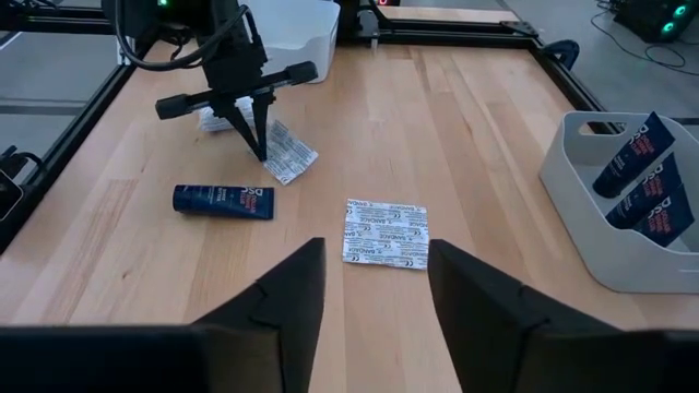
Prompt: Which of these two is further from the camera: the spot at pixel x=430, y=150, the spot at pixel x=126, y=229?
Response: spot at pixel x=430, y=150

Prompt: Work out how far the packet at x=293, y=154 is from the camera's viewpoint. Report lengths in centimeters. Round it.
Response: 45

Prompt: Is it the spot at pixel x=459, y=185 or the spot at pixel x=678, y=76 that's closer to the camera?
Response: spot at pixel x=459, y=185

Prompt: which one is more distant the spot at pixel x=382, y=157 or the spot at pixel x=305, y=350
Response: spot at pixel x=382, y=157

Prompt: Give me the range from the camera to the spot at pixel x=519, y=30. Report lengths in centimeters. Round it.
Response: 71

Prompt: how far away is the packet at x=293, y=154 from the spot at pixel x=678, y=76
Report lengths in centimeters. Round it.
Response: 327

